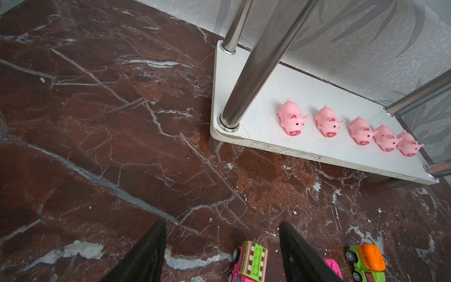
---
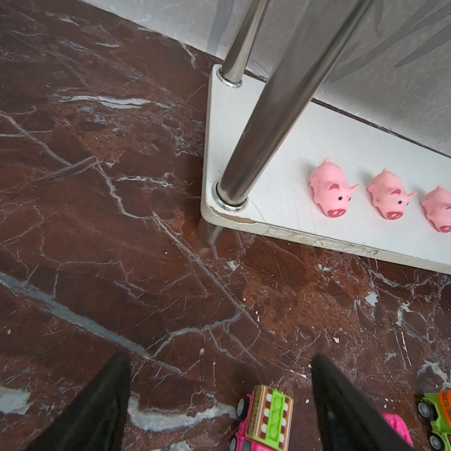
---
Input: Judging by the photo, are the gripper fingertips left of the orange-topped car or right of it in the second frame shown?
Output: Left
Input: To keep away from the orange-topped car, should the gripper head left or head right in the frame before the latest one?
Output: Left
